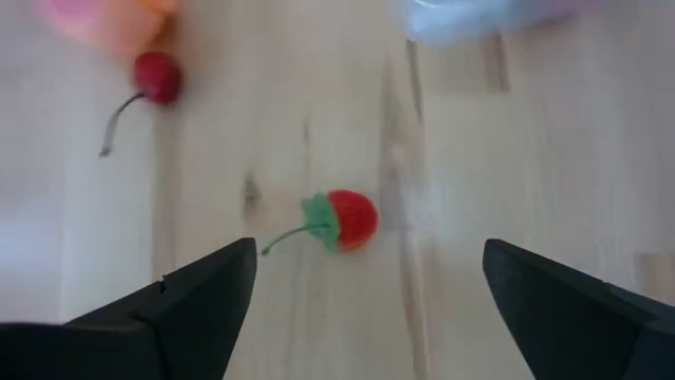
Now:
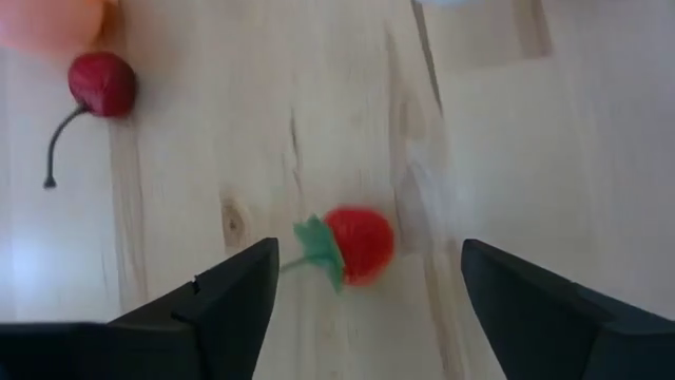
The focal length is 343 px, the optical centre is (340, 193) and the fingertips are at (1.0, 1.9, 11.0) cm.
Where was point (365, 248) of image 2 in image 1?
[356, 222]
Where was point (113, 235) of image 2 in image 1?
[152, 201]
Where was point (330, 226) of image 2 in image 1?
[330, 202]
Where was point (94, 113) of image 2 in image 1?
[147, 99]
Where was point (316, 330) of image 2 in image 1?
[310, 285]
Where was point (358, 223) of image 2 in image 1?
[351, 202]
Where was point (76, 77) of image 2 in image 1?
[138, 70]
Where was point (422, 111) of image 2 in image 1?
[407, 124]
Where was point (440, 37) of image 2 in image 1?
[427, 68]
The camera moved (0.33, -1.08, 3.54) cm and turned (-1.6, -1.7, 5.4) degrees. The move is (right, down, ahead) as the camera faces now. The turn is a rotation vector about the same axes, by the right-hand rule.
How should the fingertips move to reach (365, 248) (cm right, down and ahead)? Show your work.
Same point in image 1: (356, 222)
Lens distortion: small
With the camera's turn undone = (356, 222) rotated by (1.6, 1.7, -5.4) degrees = (368, 210)
Shift in y = 210 - 248 = -38 px
Pixels from centre = 210 - 193 = 17 px
Depth = (focal length * move down - pixels from centre * move ahead) / shift = (343 * (-1.08) - 17 * 3.54) / (-38) = (-370.44 - 60.18) / (-38) = -430.62 / (-38) = 11.3 cm
Right of the camera = (x - centre x) * depth / focal length = (365 - 340) * 11.3 / 343 = 0.8 cm
Down from the camera = (y - centre y) * depth / focal length = (248 - 193) * 11.3 / 343 = 1.8 cm
From the fingertips = (right, down, depth) - fingertips = (0.8, 1.8, 11.3) - (1.0, 1.9, 11.0) = (-0.2, -0.1, 0.3) cm
Would the fingertips close on that exact spot? yes
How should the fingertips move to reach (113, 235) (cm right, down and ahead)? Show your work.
Same point in image 1: (152, 201)
Lens distortion: small
With the camera's turn undone = (152, 201) rotated by (1.6, 1.7, -5.4) degrees = (166, 208)
Shift in x = 166 - 113 = 53 px
Pixels from centre = 166 - 340 = -174 px
Depth = (focal length * move right - pixels from centre * move ahead) / shift = (343 * 0.33 - (-174) * 3.54) / 53 = (113.19 - (-615.96)) / 53 = 729.15 / 53 = 13.8 cm
Right of the camera ~ -9.3 cm
Down from the camera ~ 1.7 cm
From the fingertips = (right, down, depth) - fingertips = (-9.3, 1.7, 13.8) - (1.0, 1.9, 11.0) = (-10.3, -0.2, 2.8) cm
Would the fingertips close on that exact spot? no
